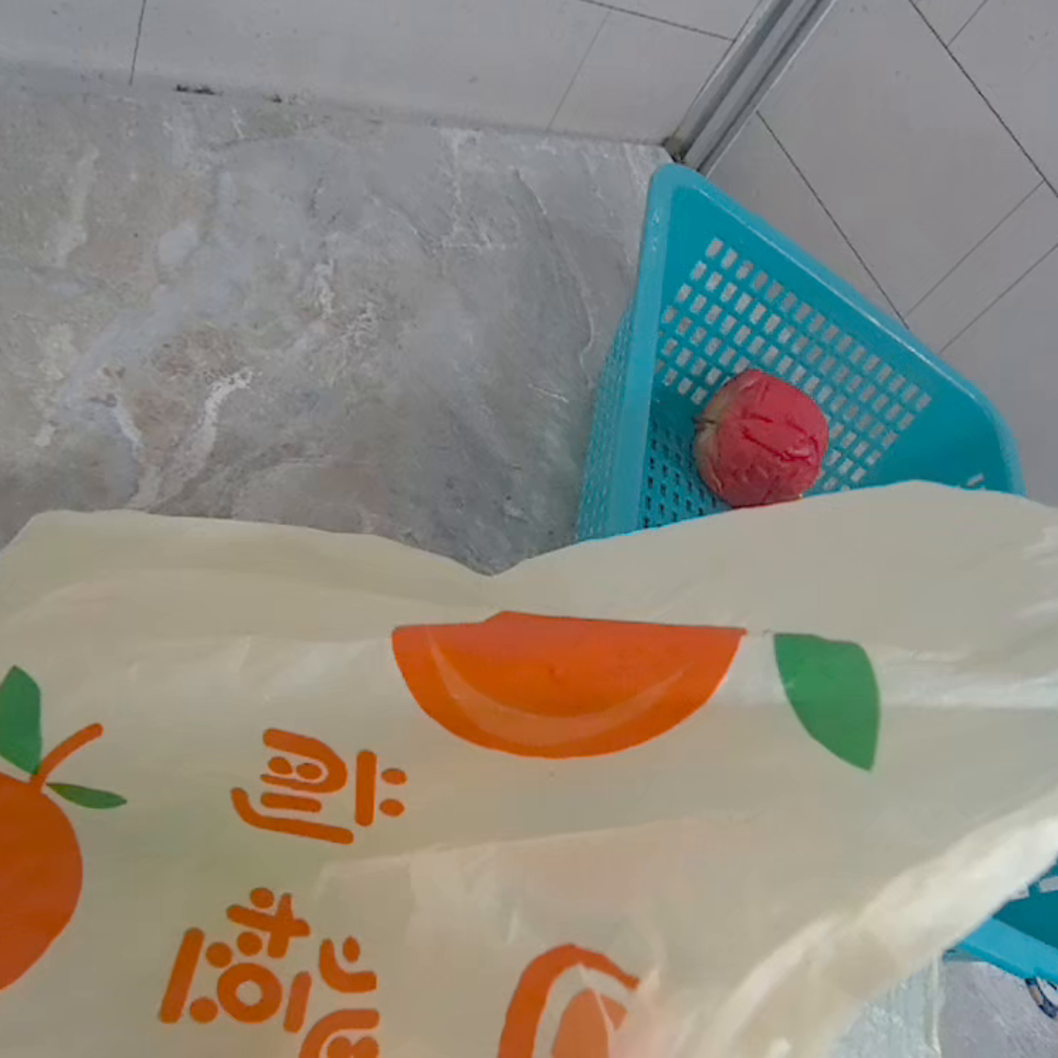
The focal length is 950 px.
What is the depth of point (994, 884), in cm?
10.6
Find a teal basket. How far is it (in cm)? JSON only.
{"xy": [738, 305], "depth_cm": 56.2}
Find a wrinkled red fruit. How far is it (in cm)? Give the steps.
Pixel: (766, 423)
Edge pixels: (695, 438), (827, 438)
Span in pixels = 827 - 695 = 132 px
True span: about 7.7 cm
Distance = focal length * true span / span in pixels = 950 * 7.7 / 132 = 55.4 cm
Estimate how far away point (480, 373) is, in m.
0.504
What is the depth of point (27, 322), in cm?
37.3
